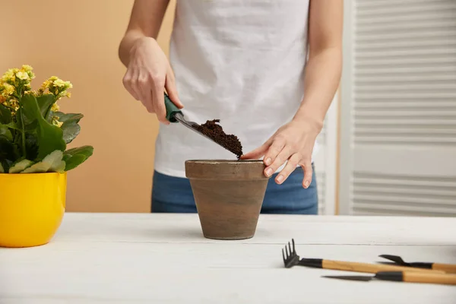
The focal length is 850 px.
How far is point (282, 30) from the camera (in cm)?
170.1
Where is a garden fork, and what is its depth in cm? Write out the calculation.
Position in the image: (340, 264)
Edge pixels: (282, 255), (443, 272)
Size in pixels = √((443 - 282)² + (272 - 255)²) = 162 px
Actual size ≈ 21.3 cm
Distance from the camera = focal length × actual size / size in pixels = 850 × 21.3 / 162 = 111.8 cm
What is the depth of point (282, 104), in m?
1.708
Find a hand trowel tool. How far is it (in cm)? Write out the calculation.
Position in the image: (180, 118)
Edge pixels: (165, 105), (233, 152)
Size in pixels = √((233 - 165)² + (152 - 105)²) = 83 px
Actual size ≈ 14.3 cm
Distance from the camera = focal length × actual size / size in pixels = 850 × 14.3 / 83 = 146.4 cm
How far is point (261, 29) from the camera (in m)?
1.696
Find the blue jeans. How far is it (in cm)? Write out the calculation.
Position in the image: (271, 203)
Edge pixels: (153, 194), (317, 195)
Size in pixels = √((317 - 153)² + (195 - 194)²) = 164 px
Actual size ≈ 32.3 cm
Distance from the camera = focal length × actual size / size in pixels = 850 × 32.3 / 164 = 167.4 cm
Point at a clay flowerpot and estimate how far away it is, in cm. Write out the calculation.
Position in the image: (227, 196)
Edge pixels: (216, 160), (241, 239)
Size in pixels = √((241 - 216)² + (239 - 160)²) = 83 px
Actual size ≈ 12.6 cm
Distance from the camera = focal length × actual size / size in pixels = 850 × 12.6 / 83 = 129.0 cm
